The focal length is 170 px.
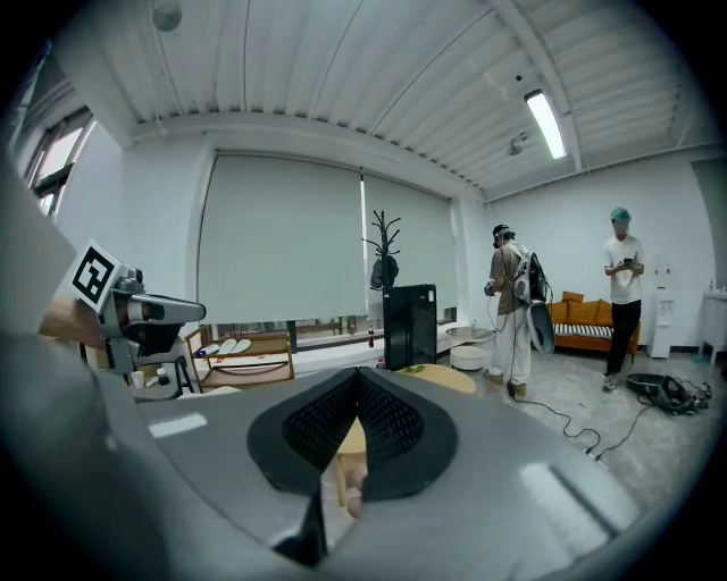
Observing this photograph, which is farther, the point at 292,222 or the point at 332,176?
the point at 332,176

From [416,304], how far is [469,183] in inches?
106.47

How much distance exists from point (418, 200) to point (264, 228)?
6.990 ft

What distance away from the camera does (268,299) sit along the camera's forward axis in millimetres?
1545

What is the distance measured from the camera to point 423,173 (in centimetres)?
210.6

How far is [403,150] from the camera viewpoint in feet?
6.27

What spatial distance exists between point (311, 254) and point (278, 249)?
0.34m

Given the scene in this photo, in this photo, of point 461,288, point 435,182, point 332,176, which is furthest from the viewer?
point 461,288

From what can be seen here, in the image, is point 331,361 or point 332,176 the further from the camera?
point 332,176

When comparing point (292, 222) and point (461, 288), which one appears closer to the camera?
point (292, 222)

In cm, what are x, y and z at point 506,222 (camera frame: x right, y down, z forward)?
(271.9, -114.8, 253.7)

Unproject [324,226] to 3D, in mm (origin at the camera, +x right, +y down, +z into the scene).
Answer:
(-392, -629, 1786)

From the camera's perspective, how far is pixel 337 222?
1848 mm

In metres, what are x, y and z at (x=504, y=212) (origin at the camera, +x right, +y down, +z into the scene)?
(2.721, -1.351, 2.528)

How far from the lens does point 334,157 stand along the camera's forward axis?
176.9 cm

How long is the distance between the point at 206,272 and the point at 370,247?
5.796 ft

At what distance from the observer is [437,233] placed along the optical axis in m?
2.49

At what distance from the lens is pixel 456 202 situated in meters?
2.56

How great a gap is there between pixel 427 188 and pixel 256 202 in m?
2.44

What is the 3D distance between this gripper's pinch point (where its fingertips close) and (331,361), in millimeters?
1631

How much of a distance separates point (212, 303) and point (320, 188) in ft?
5.38

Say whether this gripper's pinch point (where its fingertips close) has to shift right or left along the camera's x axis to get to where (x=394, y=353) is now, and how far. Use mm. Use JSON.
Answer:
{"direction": "right", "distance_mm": 322}

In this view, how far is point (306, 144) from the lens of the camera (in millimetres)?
1531

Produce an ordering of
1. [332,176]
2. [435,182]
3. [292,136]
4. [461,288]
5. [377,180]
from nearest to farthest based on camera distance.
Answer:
[292,136], [332,176], [377,180], [435,182], [461,288]

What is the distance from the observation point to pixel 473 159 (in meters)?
1.92

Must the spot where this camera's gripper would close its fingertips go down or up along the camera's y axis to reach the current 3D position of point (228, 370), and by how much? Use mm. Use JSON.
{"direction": "down", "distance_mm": 634}

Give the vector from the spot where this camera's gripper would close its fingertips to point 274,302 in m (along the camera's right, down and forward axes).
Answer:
(-0.833, 0.124, 1.459)
